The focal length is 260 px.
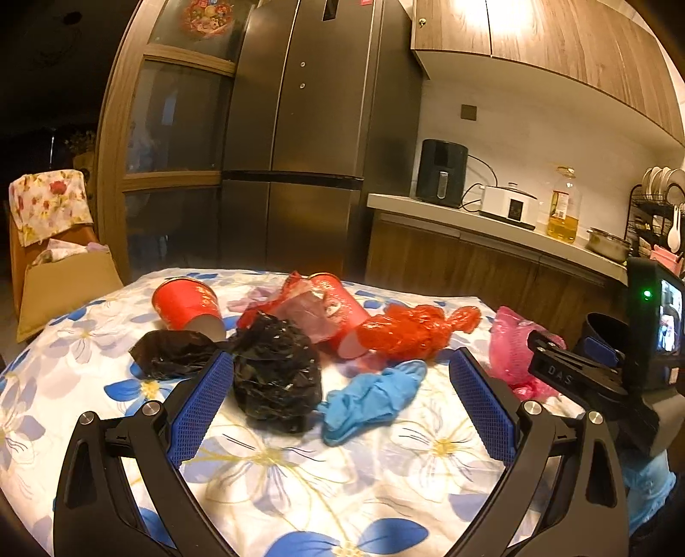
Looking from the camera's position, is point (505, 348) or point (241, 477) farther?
point (505, 348)

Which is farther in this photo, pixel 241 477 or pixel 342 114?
pixel 342 114

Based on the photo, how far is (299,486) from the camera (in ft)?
0.445

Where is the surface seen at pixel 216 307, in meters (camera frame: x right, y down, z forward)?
(-0.131, 0.029, 0.257)

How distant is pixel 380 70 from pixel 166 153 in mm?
952

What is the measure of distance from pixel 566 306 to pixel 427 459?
871 mm

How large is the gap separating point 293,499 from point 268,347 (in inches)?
4.15

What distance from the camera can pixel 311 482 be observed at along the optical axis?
140mm

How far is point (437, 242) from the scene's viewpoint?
0.856 meters

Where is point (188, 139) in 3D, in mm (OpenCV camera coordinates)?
(-719, -667, 969)

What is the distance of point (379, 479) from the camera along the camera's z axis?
14.7 cm

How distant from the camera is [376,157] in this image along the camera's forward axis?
0.898 meters

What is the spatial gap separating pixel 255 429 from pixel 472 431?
186mm

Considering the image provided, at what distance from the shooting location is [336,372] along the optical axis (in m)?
0.255

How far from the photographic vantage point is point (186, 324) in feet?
0.705

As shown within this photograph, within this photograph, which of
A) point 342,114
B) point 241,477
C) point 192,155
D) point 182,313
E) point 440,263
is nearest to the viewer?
point 241,477

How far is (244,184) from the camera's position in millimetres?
1038

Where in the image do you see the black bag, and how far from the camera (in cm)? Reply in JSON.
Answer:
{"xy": [277, 377], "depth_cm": 16.7}
